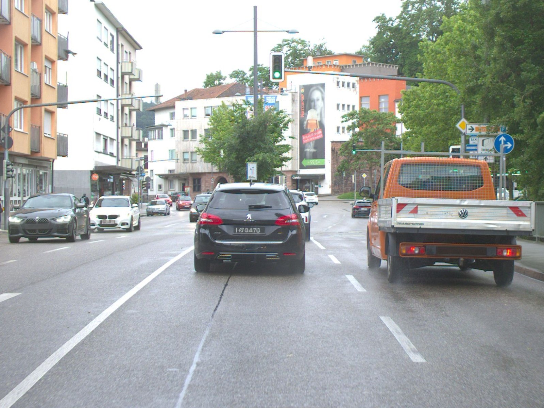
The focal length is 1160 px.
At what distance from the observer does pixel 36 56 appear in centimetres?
6010

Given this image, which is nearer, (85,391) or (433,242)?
(85,391)

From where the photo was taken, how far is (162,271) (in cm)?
1790

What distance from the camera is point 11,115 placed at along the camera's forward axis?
53451 millimetres

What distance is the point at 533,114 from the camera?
124ft

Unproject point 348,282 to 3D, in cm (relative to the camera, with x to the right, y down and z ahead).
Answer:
(108, 109, 1639)

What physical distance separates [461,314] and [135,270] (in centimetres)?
650

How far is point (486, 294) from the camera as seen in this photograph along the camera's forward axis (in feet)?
49.2

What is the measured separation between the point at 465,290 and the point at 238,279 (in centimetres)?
333

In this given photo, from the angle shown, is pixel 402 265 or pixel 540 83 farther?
pixel 540 83

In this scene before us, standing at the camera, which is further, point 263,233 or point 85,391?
point 263,233

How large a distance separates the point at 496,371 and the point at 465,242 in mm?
6796

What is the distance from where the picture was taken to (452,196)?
17989 millimetres

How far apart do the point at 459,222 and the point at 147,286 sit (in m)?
4.28

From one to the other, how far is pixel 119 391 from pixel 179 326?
10.7 ft

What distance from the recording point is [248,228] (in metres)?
17.5

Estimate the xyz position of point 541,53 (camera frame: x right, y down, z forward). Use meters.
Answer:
(8.77, -4.86, 37.77)

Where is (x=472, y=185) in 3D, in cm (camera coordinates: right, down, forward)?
(309, -29, 1794)

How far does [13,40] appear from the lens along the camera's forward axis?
56217 millimetres

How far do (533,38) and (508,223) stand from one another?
2403 cm

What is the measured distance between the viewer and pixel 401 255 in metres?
17.9

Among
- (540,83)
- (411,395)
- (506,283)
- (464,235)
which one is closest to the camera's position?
(411,395)

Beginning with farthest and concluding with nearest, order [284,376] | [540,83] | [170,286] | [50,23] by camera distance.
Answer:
[50,23], [540,83], [170,286], [284,376]
